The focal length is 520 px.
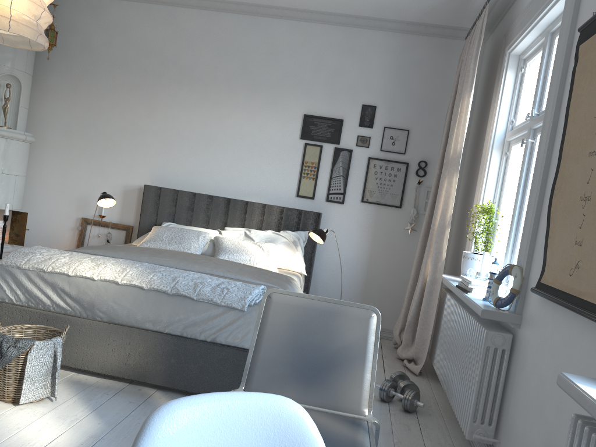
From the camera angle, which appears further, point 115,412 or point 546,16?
point 546,16

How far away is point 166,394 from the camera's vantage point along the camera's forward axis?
8.92 feet

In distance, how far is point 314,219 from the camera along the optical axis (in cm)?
463

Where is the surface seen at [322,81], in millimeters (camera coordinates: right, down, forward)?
(222, -1392, 4733)

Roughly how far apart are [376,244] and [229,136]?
5.61 ft

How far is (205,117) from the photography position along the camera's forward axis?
16.0ft

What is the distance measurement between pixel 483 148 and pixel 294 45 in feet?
6.68

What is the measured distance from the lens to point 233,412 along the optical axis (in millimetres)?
731

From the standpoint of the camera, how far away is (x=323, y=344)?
69.7 inches

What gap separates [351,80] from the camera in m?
4.70

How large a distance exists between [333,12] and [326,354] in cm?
369

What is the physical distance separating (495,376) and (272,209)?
265cm

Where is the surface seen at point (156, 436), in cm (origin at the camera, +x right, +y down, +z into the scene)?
(-18, 26, 66)

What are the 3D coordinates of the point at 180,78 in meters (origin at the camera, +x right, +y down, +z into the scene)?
(-1.11, -1.46, 4.90)

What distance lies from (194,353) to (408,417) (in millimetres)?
1272

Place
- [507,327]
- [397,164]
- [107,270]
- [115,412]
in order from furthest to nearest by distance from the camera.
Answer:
1. [397,164]
2. [107,270]
3. [507,327]
4. [115,412]

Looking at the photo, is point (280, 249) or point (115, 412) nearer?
point (115, 412)

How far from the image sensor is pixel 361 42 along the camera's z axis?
15.3 ft

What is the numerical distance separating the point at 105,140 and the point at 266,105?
5.30ft

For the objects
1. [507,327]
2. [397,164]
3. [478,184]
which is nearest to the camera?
[507,327]

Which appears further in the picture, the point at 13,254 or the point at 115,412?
the point at 13,254

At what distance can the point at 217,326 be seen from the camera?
2679 mm

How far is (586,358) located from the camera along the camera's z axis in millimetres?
1717
